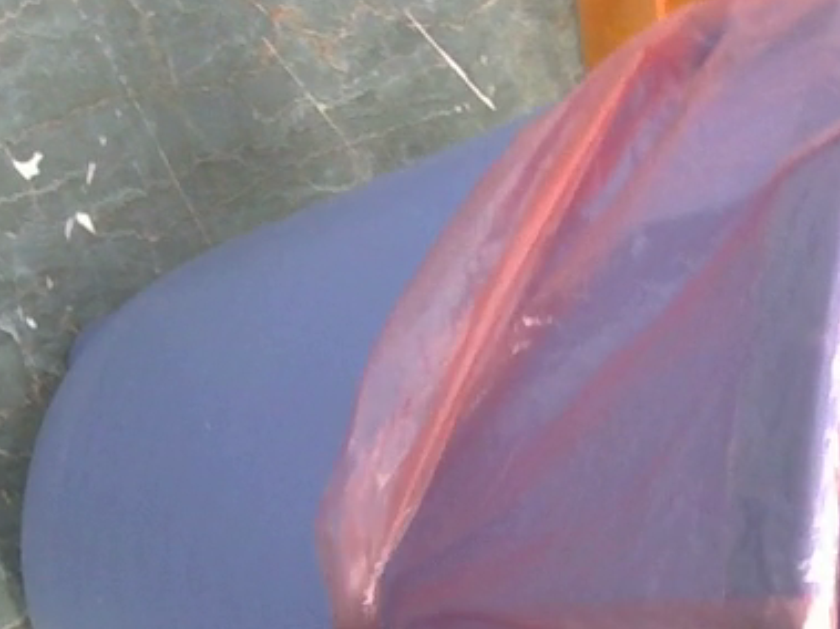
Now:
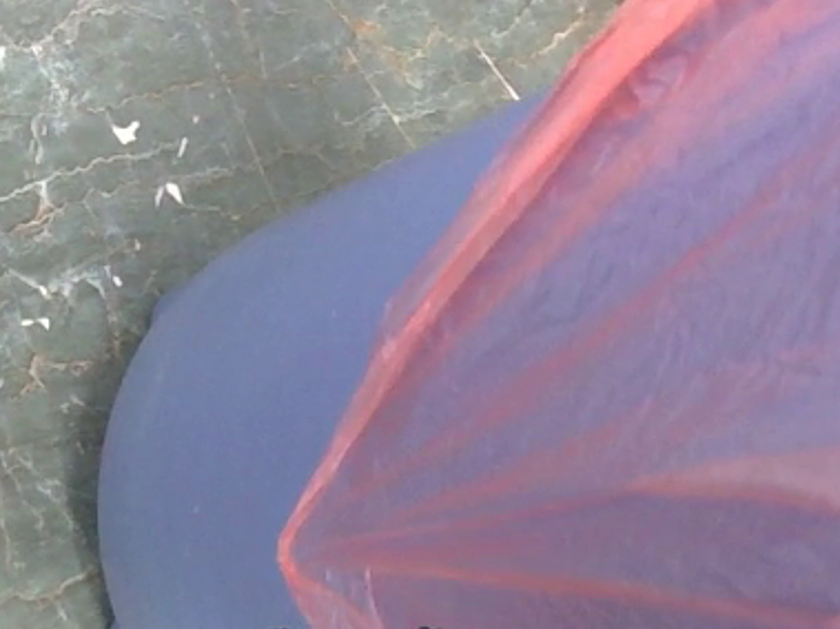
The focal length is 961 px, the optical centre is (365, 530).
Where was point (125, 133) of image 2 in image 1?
[27, 168]
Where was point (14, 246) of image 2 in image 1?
out of view
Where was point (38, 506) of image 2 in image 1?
out of view
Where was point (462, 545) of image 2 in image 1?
out of view
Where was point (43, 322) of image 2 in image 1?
out of view
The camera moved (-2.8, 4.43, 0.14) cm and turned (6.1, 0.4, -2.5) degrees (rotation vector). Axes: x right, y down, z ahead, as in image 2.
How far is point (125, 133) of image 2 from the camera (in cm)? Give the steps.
In image 1: (27, 168)
Lens distortion: small
Corrected for the turn = (27, 168) rotated by (-6.1, -0.4, 2.5) degrees = (45, 266)
Shift in y = 266 - 133 = 133 px
Pixels from centre = 266 - 530 = -264 px
Depth = (focal length × move down - pixels from centre × move ahead) / shift = (961 × 4.43 - (-264) × 0.14) / 133 = (4257.23 - (-36.96)) / 133 = 4294.19 / 133 = 32.3 cm
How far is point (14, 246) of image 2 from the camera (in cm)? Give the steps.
In image 1: out of view, so can't triangulate
Estimated depth ≈ 29.9 cm
